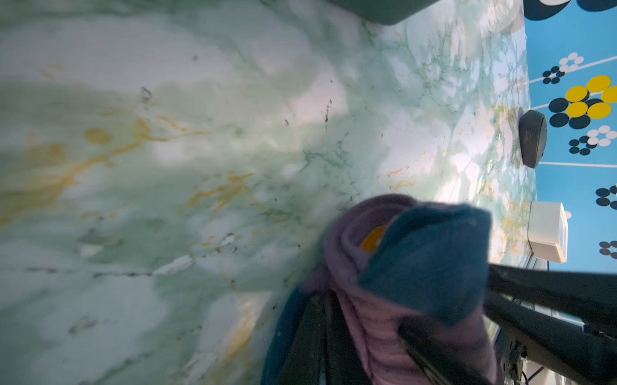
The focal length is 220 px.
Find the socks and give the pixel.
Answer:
[424,266]

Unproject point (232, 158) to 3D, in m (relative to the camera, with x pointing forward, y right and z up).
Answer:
(0.084, -0.035, 0.007)

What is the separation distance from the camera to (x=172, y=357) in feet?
0.235

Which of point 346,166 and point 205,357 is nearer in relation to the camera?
point 205,357

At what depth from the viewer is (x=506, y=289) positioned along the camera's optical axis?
8.3 cm

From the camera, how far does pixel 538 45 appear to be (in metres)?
0.445

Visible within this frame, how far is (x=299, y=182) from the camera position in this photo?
0.337 feet

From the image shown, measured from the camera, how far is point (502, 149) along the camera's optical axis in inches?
12.11

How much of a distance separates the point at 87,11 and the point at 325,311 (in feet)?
0.373

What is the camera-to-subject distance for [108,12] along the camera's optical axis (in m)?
0.063

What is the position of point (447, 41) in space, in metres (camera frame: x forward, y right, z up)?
(0.204, 0.119, 0.121)

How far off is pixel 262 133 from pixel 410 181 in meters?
0.116

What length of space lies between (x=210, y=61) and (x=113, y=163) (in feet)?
0.146

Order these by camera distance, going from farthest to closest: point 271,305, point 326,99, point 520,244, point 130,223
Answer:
point 520,244
point 326,99
point 271,305
point 130,223

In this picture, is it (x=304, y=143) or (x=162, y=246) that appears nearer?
(x=162, y=246)

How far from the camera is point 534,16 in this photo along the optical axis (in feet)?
1.443

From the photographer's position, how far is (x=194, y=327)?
7.6 centimetres

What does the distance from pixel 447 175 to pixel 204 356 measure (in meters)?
0.208
